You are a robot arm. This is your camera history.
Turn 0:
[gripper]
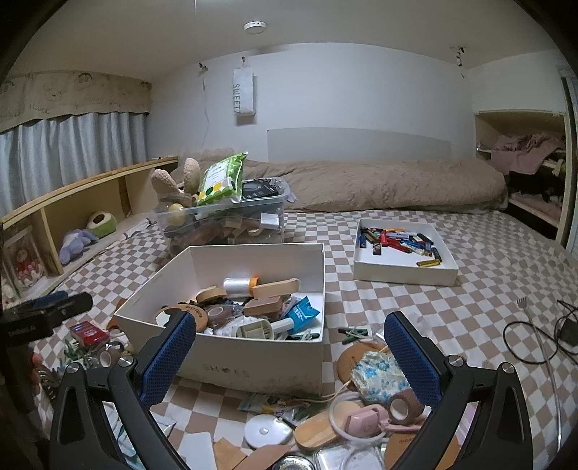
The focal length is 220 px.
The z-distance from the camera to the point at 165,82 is 1025 mm.
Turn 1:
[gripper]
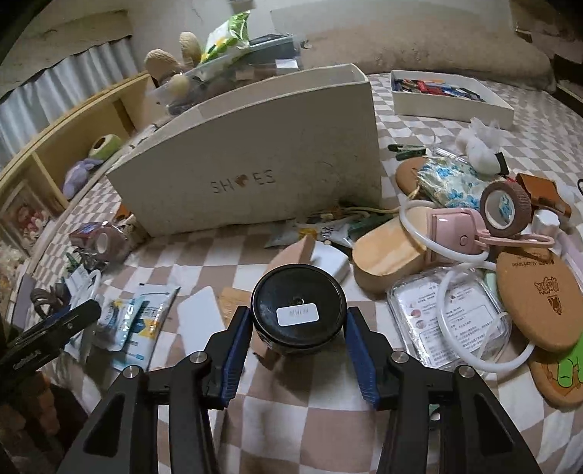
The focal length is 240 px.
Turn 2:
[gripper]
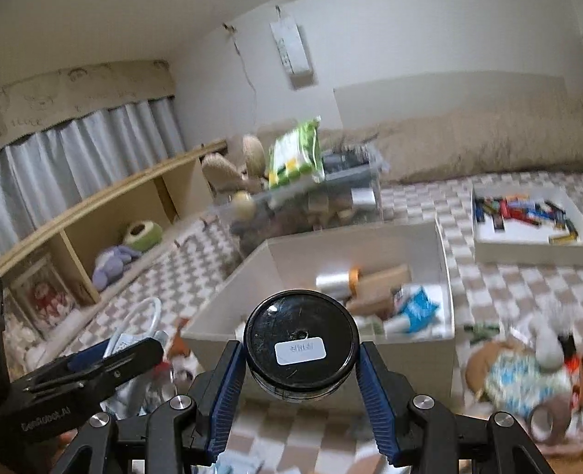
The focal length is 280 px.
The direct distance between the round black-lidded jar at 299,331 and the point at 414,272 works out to 385 mm.
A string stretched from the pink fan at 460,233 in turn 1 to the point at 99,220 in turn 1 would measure 614 mm.
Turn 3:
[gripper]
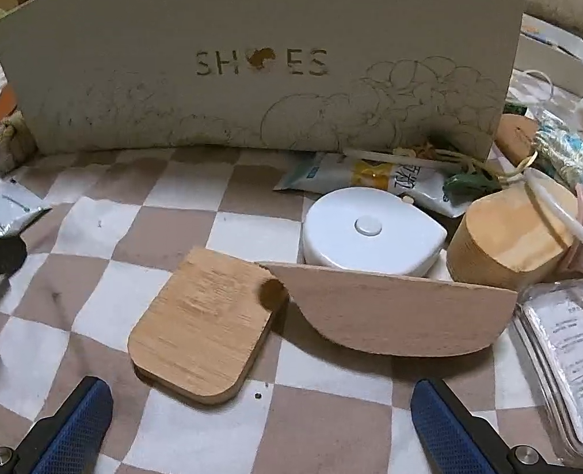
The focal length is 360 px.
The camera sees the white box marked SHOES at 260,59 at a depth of 153 mm.
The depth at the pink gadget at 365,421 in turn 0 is 181 mm.
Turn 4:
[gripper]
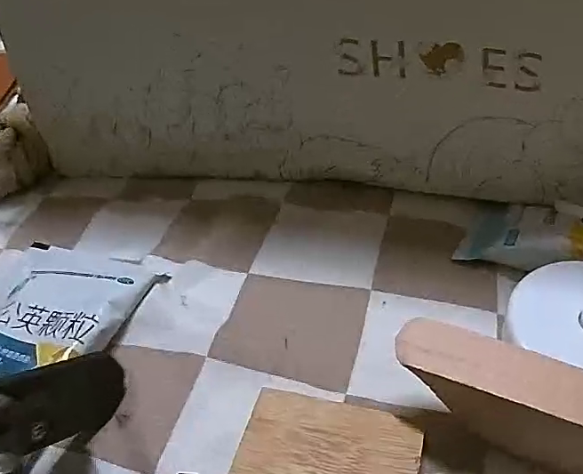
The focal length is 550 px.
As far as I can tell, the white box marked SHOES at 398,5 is 155 mm from the camera.
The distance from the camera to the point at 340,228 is 190 mm.
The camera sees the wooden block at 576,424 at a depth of 97 mm.
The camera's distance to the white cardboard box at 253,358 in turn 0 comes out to 224 mm.
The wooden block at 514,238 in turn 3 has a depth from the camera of 120 mm.
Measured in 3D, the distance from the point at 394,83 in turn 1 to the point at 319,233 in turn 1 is 608 mm.
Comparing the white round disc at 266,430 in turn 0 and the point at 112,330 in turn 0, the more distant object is the point at 112,330 in turn 0.
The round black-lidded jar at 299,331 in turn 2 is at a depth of 112 mm.
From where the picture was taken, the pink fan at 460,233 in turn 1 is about 132 mm away.
